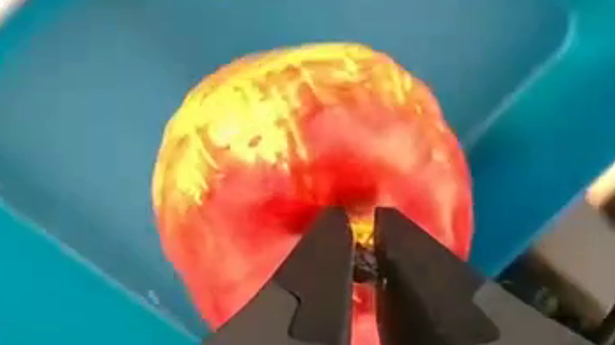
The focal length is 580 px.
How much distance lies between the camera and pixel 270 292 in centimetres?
7.2

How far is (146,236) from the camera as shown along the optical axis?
258 mm

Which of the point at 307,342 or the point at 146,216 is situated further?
the point at 146,216

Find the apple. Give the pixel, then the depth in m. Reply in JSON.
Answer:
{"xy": [314, 191], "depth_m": 0.110}

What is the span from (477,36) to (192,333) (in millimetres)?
193

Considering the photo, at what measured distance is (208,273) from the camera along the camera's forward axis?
0.381 ft

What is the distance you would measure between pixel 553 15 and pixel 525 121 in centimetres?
5.1

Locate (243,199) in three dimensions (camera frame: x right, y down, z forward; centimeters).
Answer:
(-1.2, 0.5, 11.1)

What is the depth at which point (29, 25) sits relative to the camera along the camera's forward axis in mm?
216

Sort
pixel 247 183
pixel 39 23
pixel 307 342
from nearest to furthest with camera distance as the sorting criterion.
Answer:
1. pixel 307 342
2. pixel 247 183
3. pixel 39 23

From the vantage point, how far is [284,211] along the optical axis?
11.0cm

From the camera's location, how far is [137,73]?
23.1 cm

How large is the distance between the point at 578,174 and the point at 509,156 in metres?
0.039

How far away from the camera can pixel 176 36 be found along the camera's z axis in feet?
0.751

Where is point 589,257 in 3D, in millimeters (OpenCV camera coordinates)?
(133, 40, 273)

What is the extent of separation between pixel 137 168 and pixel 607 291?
0.658 feet

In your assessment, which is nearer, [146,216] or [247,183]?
[247,183]

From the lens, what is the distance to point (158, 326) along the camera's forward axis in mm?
275
